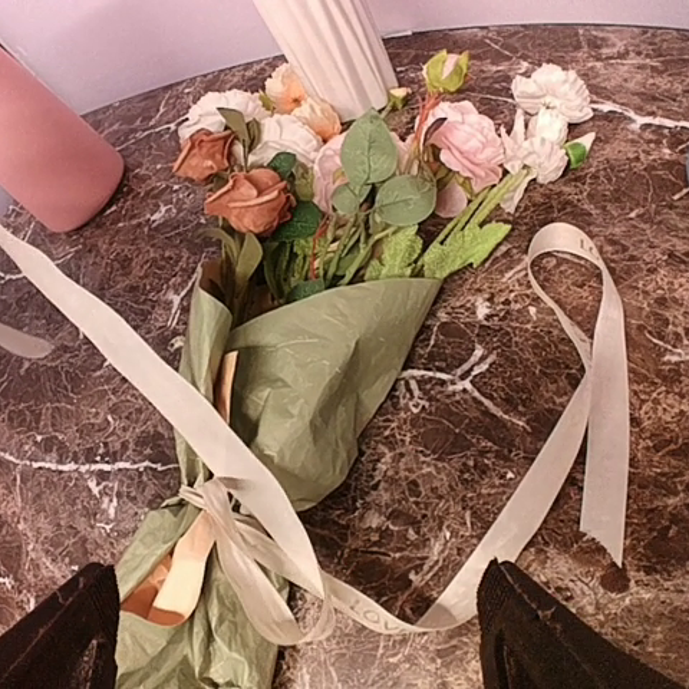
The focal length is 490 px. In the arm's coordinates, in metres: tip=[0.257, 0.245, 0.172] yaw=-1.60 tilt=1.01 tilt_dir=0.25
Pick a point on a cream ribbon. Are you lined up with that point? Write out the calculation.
Cream ribbon: pixel (270, 538)
Going straight down, the gripper lands at: (427, 589)
Gap right in the image: about -0.070 m
Gap up in the image: about 0.028 m
Image right, in the arm's axes = (cos(yaw), sin(yaw)) = (cos(-1.60), sin(-1.60)) = (-0.029, -1.000)
Image up, in the arm's axes = (-sin(yaw), cos(yaw)) = (1.000, -0.029)
Move = gap right * image right + gap up * image up = -0.070 * (-0.029, -1.000) + 0.028 * (1.000, -0.029) = (0.030, 0.069) m
New position = tip + move = (0.257, 0.245) + (0.030, 0.069) = (0.287, 0.314) m
Length of the move = sqrt(0.030^2 + 0.069^2) = 0.075 m
Lined up (within 0.02 m)? 0.075 >= 0.02, so no
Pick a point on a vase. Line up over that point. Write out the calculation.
Vase: pixel (330, 42)
Going straight down, the gripper lands at: (427, 589)
Gap right in the image: about -0.005 m
Gap up in the image: about 0.362 m
Image right, in the arm's axes = (cos(yaw), sin(yaw)) = (cos(-1.60), sin(-1.60)) = (-0.029, -1.000)
Image up, in the arm's axes = (-sin(yaw), cos(yaw)) = (1.000, -0.029)
Move = gap right * image right + gap up * image up = -0.005 * (-0.029, -1.000) + 0.362 * (1.000, -0.029) = (0.362, -0.005) m
New position = tip + move = (0.257, 0.245) + (0.362, -0.005) = (0.619, 0.240) m
Length of the move = sqrt(0.362^2 + (-0.005)^2) = 0.362 m
Already lined up (within 0.02 m)? 0.362 >= 0.02, so no
